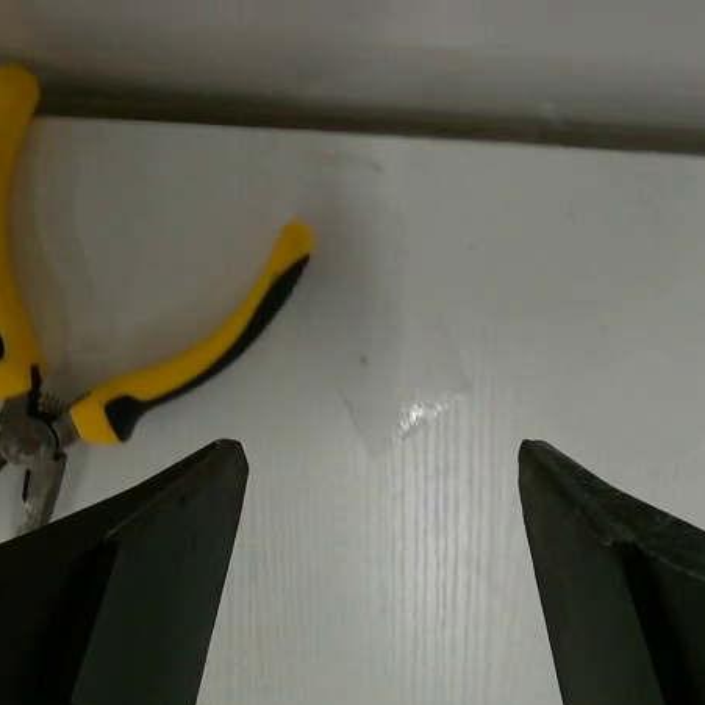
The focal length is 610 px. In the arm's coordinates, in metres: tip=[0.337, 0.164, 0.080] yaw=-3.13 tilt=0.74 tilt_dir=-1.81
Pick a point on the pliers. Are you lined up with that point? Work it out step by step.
Pliers: pixel (38, 425)
Spot straight below the gripper: (339, 393)
Offset right in the image: about -0.096 m
Offset up in the image: about -0.003 m
Image right, in the arm's axes = (cos(yaw), sin(yaw)) = (cos(-3.13), sin(-3.13)) = (-1.000, -0.012)
Image up, in the arm's axes = (-sin(yaw), cos(yaw)) = (0.012, -1.000)
Move = offset right * image right + offset up * image up = -0.096 * (-1.000, -0.012) + (-0.003) * (0.012, -1.000) = (0.096, 0.004) m
Goal = tip + move = (0.337, 0.164) + (0.096, 0.004) = (0.433, 0.168) m
Distance to move = sqrt(0.096^2 + 0.004^2) = 0.096 m
Lined up (within 0.02 m)? 0.096 >= 0.02, so no
